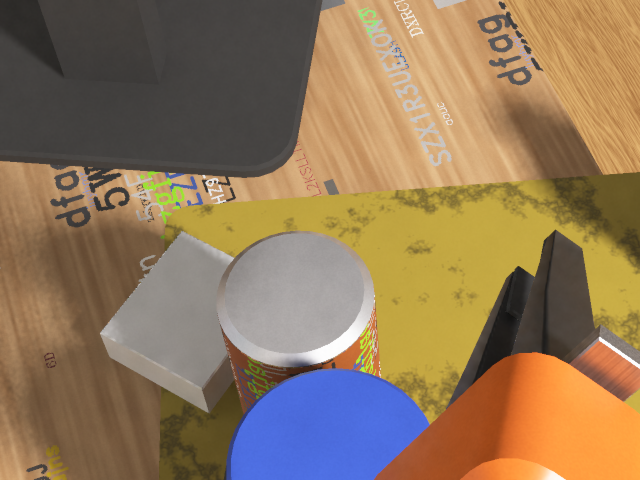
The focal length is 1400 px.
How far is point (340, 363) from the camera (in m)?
0.573
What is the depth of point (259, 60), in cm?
79.6
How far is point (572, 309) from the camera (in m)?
0.390
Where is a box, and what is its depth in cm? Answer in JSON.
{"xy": [176, 324], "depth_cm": 68.6}
